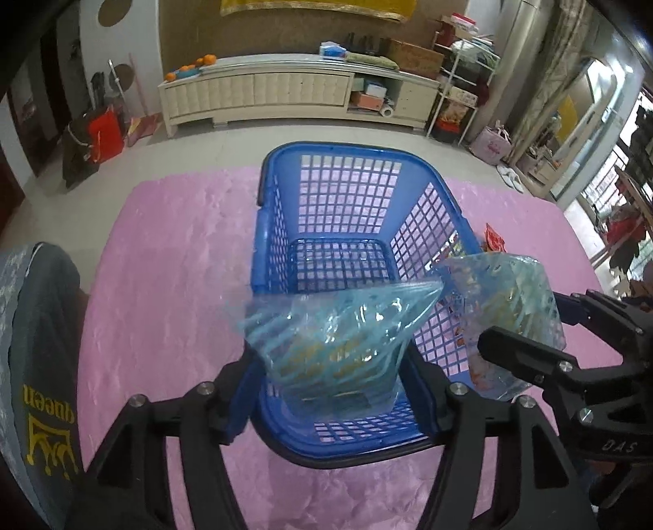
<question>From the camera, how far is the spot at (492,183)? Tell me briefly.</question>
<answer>About 130.7 cm.</answer>
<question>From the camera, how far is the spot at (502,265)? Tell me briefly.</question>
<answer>About 10.1 cm.</answer>
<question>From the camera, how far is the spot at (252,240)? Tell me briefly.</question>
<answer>About 30.2 cm.</answer>
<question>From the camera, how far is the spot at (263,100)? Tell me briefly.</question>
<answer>About 111.5 cm.</answer>
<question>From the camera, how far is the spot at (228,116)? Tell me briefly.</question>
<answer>About 113.8 cm.</answer>
